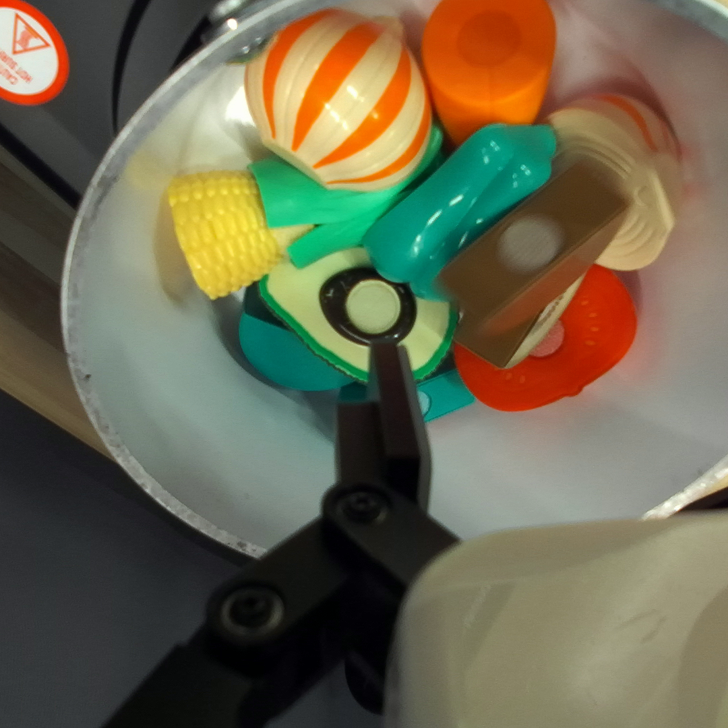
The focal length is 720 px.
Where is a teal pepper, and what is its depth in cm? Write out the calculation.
Location: (497, 170)
Edge pixels: (392, 280), (527, 125)
Size in pixels = √((527 − 392)² + (280 − 125)²) = 206 px
Physical size ≈ 5.5 cm
Depth = focal length × physical size ÷ size in pixels = 720 × 5.5 ÷ 206 = 19.2 cm
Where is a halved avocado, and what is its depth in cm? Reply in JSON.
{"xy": [339, 304], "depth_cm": 23.1}
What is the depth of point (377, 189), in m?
0.198
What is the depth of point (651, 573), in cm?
7.2
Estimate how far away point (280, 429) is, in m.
0.261
